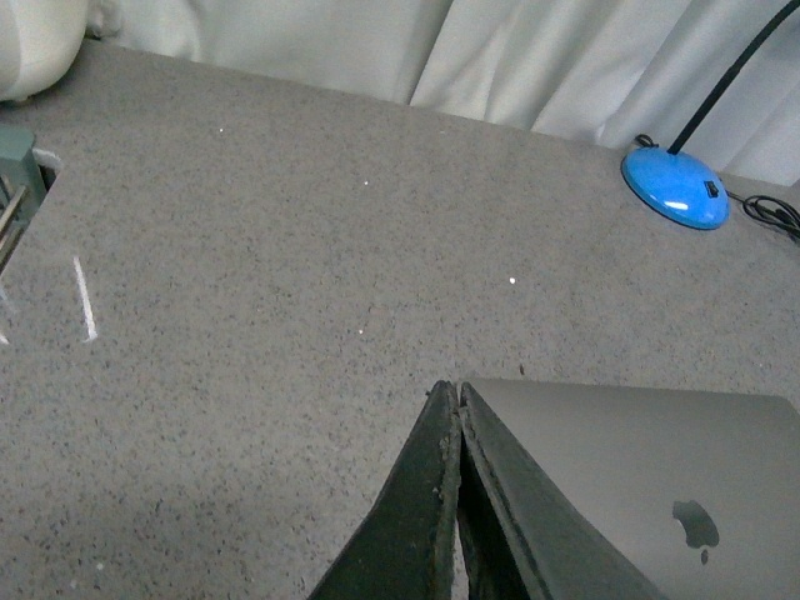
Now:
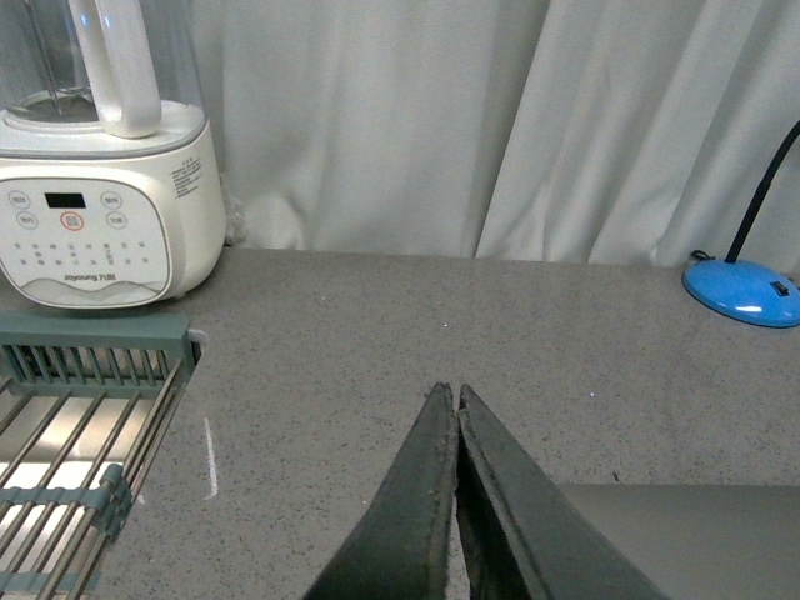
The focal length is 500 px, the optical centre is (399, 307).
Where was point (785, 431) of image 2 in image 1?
[683, 335]
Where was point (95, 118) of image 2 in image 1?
out of view
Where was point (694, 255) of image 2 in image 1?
[638, 139]
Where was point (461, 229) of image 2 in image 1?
[398, 67]
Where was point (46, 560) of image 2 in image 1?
out of view
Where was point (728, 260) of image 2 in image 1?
[670, 151]
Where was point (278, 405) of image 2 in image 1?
[152, 261]
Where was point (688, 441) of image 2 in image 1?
[596, 339]
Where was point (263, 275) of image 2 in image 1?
[142, 88]
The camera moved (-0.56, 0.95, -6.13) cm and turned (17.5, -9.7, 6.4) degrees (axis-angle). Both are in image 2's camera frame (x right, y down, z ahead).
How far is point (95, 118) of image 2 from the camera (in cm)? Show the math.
In image 1: out of view, so can't triangulate
Depth ~ 46.4 cm
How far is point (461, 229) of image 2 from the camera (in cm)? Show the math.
In image 1: (398, 67)
Lens distortion: small
With the camera's turn undone = (398, 67) rotated by (-17.5, 9.7, -6.4) degrees = (463, 231)
Parallax in x = 463 - 461 = 2 px, too small to triangulate
Depth ~ 64.8 cm
